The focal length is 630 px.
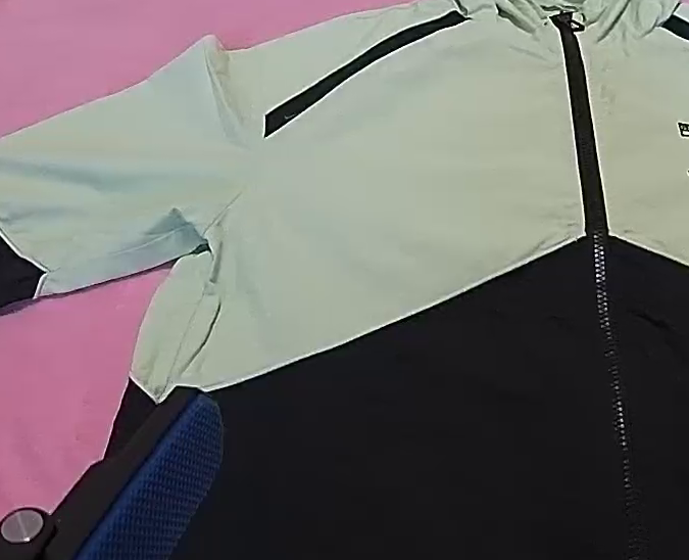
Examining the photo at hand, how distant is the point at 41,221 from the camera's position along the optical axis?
0.465 meters

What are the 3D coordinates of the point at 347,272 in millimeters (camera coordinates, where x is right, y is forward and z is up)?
(2, 398, 5)

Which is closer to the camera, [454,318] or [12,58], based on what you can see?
[454,318]

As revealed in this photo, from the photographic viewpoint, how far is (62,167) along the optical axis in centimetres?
48.2

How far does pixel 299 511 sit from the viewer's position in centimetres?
32.6

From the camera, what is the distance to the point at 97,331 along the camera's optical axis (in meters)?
0.412

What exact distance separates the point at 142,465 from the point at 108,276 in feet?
1.199

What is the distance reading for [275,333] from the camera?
0.387 m

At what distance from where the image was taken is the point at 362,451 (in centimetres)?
33.8

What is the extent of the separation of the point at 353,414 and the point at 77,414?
18.5cm

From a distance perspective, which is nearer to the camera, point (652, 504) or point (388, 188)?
point (652, 504)

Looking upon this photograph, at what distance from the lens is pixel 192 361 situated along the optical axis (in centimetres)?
38.3

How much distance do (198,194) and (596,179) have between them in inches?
11.08

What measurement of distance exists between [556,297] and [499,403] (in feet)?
0.249

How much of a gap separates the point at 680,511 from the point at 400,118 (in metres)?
0.331

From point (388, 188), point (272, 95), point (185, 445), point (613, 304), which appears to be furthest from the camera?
point (272, 95)

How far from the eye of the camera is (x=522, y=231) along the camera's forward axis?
15.36 inches

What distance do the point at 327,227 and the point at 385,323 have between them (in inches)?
3.19

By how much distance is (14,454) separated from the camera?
1.229 feet

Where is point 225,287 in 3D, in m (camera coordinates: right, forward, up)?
(-0.079, 0.409, -0.006)

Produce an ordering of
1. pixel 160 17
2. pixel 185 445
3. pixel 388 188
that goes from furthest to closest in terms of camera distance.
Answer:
pixel 160 17, pixel 388 188, pixel 185 445

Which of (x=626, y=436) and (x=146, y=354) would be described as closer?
(x=626, y=436)

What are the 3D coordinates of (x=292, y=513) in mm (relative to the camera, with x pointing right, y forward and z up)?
(-32, 326, -126)
